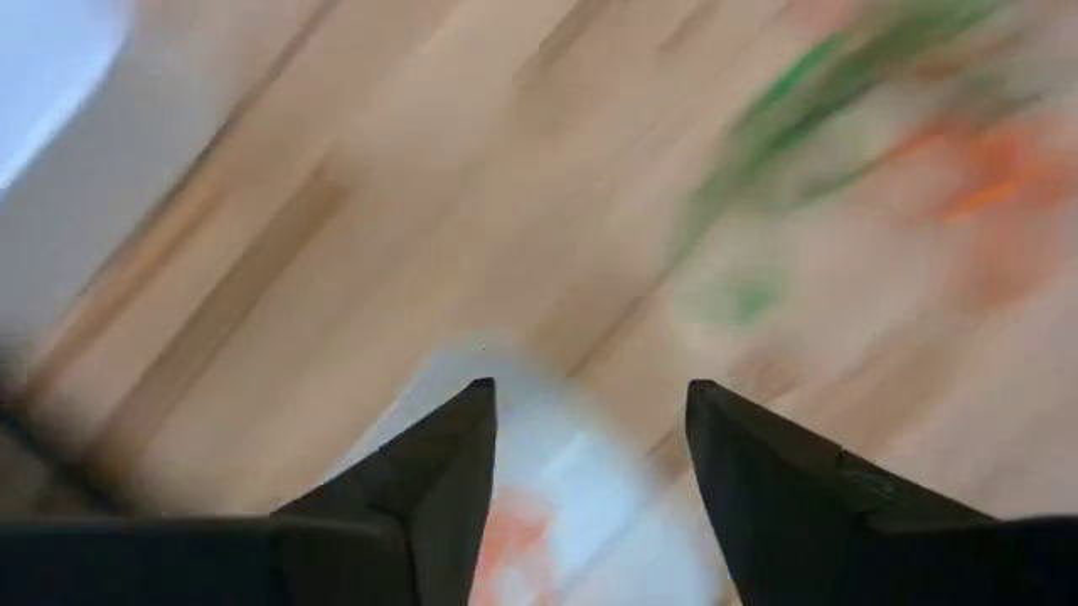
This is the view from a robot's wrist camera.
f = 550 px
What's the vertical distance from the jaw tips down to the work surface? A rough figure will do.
168 mm
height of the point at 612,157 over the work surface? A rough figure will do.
0 mm
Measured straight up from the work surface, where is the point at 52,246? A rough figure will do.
41 mm
